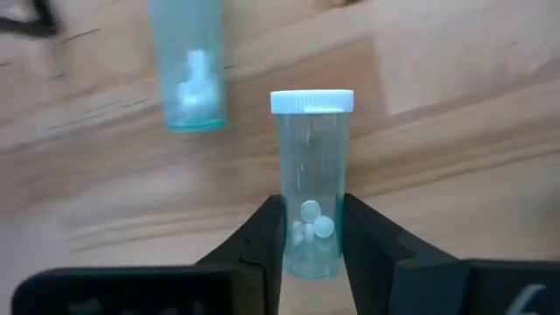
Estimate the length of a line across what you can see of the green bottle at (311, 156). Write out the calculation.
Real span ≈ 6.2 cm
Opposite edges: (311, 90), (311, 278)
Span in pixels = 278 − 90 = 188 px
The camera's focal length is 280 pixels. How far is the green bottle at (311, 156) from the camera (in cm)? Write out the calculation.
Depth = focal length × real span ÷ span in pixels = 280 × 6.2 ÷ 188 = 9.2 cm
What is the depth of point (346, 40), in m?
0.112
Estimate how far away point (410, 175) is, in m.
0.118
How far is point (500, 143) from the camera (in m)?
0.112
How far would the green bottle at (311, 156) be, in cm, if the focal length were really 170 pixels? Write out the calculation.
Depth = focal length × real span ÷ span in pixels = 170 × 6.2 ÷ 188 = 5.6 cm
